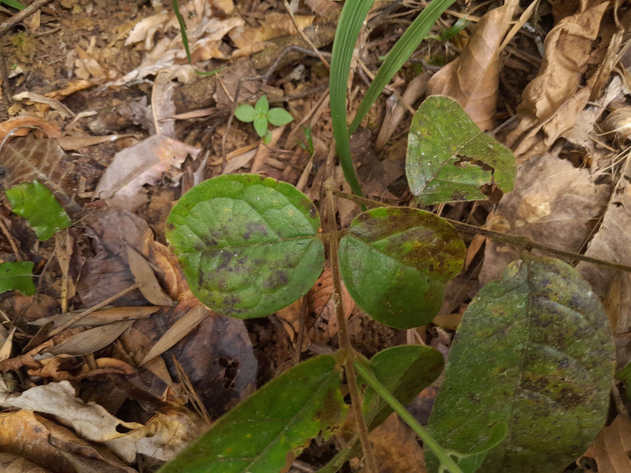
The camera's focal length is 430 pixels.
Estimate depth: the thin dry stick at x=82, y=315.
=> 22.5 cm
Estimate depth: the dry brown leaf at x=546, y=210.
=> 21.9 cm
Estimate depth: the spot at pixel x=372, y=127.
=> 25.8 cm
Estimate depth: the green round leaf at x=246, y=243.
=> 16.8 cm
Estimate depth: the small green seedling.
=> 25.5 cm
